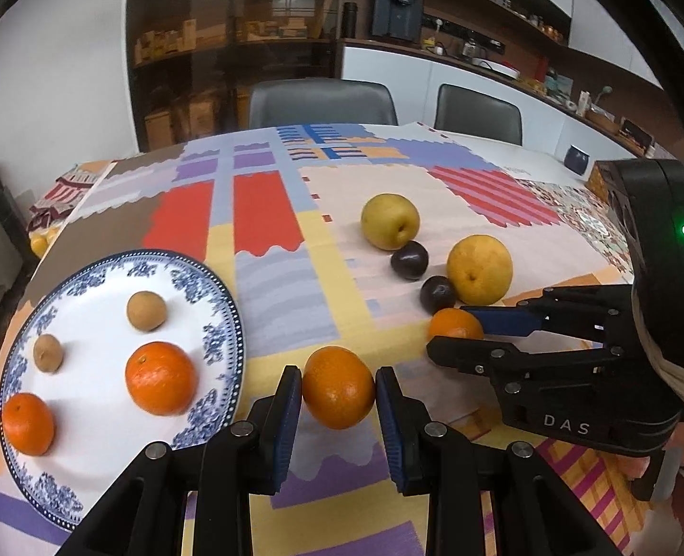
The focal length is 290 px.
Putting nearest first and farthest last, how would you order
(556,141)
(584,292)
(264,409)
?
(264,409)
(584,292)
(556,141)

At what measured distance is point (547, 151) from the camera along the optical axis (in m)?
1.416

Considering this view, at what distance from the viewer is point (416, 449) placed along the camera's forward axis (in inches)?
2.61

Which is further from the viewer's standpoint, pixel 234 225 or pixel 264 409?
pixel 234 225

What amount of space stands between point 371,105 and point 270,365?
676 mm

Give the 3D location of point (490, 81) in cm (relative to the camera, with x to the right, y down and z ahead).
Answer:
(70.9, -95.9, 104.0)

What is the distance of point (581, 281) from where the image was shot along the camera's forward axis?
0.815 feet

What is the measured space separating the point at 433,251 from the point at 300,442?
0.191 m

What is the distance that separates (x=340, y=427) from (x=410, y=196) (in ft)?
0.929

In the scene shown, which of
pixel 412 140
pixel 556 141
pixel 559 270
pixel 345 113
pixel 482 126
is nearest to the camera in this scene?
pixel 559 270

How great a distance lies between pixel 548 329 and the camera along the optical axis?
0.480ft

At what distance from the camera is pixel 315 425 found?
13.4 cm

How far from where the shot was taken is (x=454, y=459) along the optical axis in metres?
0.060

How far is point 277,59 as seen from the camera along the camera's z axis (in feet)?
3.077

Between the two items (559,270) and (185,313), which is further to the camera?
(559,270)

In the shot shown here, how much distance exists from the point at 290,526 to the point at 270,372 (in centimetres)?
8.5

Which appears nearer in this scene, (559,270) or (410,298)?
(410,298)

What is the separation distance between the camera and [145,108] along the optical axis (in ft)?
2.746

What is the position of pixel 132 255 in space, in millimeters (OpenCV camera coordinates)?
(-175, -23, 199)

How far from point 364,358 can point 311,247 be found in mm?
111

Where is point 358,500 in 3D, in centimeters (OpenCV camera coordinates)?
(0.8, 10.2, 10.6)

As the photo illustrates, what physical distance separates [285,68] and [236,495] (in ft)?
4.366

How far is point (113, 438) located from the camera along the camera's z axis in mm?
104
